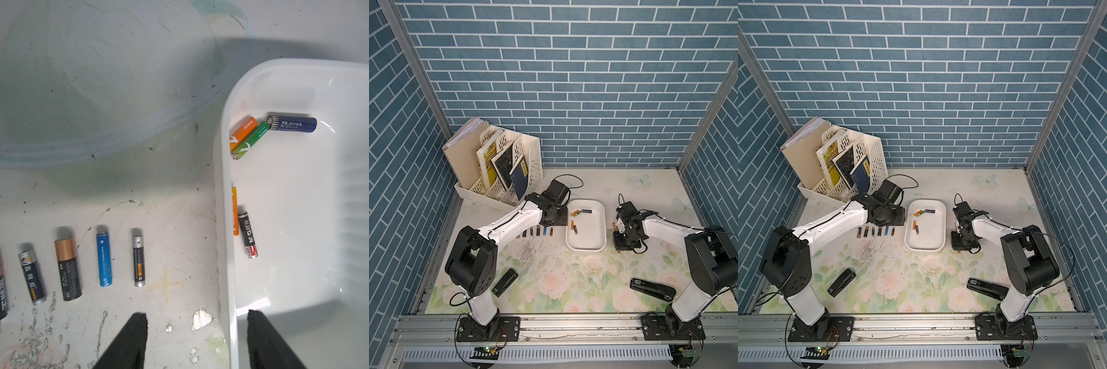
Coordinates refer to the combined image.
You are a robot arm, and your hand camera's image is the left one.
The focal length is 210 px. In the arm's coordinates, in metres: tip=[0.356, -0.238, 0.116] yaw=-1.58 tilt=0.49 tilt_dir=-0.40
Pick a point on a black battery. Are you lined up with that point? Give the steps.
Black battery: at (248, 234)
Where the gripper would land: (176, 248)
Gap right in the picture: about 0.067 m
Gap up in the picture: about 0.013 m
Picture right, in the arm's axes = (cos(yaw), sin(yaw)) = (cos(-1.58), sin(-1.58)) = (-0.009, -1.000)
Picture up, in the arm's axes = (-sin(yaw), cos(yaw)) = (1.000, -0.009)
Move = gap right * picture right + gap up * picture up = 0.067 * (-0.009, -1.000) + 0.013 * (1.000, -0.009) = (0.012, -0.067) m
Target = tip + move = (0.356, -0.238) + (0.012, -0.067) = (0.368, -0.305) m
Length of the move = sqrt(0.012^2 + (-0.067)^2) = 0.068 m
Lined up (within 0.02 m)? 0.068 >= 0.02, so no
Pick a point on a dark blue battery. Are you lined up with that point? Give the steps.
Dark blue battery: at (291, 123)
Where the gripper would land: (176, 248)
Gap right in the picture: about 0.108 m
Gap up in the picture: about 0.112 m
Picture right, in the arm's axes = (cos(yaw), sin(yaw)) = (cos(-1.58), sin(-1.58)) = (-0.009, -1.000)
Picture up, in the arm's axes = (-sin(yaw), cos(yaw)) = (1.000, -0.009)
Move = gap right * picture right + gap up * picture up = 0.108 * (-0.009, -1.000) + 0.112 * (1.000, -0.009) = (0.111, -0.109) m
Target = tip + move = (0.356, -0.238) + (0.111, -0.109) = (0.467, -0.347) m
Length of the move = sqrt(0.111^2 + (-0.109)^2) = 0.156 m
Lined up (within 0.02 m)? 0.156 >= 0.02, so no
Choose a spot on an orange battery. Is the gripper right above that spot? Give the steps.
Orange battery: at (243, 131)
Where the gripper would land: (176, 248)
Gap right in the picture: about 0.061 m
Gap up in the picture: about 0.104 m
Picture right, in the arm's axes = (cos(yaw), sin(yaw)) = (cos(-1.58), sin(-1.58)) = (-0.009, -1.000)
Picture up, in the arm's axes = (-sin(yaw), cos(yaw)) = (1.000, -0.009)
Move = gap right * picture right + gap up * picture up = 0.061 * (-0.009, -1.000) + 0.104 * (1.000, -0.009) = (0.103, -0.062) m
Target = tip + move = (0.356, -0.238) + (0.103, -0.062) = (0.459, -0.300) m
Length of the move = sqrt(0.103^2 + (-0.062)^2) = 0.120 m
Lined up (within 0.02 m)? 0.120 >= 0.02, so no
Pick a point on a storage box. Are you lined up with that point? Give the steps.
Storage box: at (355, 208)
Where the gripper would land: (176, 248)
Gap right in the picture: about 0.186 m
Gap up in the picture: about 0.035 m
Picture right, in the arm's axes = (cos(yaw), sin(yaw)) = (cos(-1.58), sin(-1.58)) = (-0.009, -1.000)
Picture up, in the arm's axes = (-sin(yaw), cos(yaw)) = (1.000, -0.009)
Move = gap right * picture right + gap up * picture up = 0.186 * (-0.009, -1.000) + 0.035 * (1.000, -0.009) = (0.033, -0.186) m
Target = tip + move = (0.356, -0.238) + (0.033, -0.186) = (0.389, -0.424) m
Length of the move = sqrt(0.033^2 + (-0.186)^2) = 0.189 m
Lined up (within 0.02 m)? 0.189 >= 0.02, so no
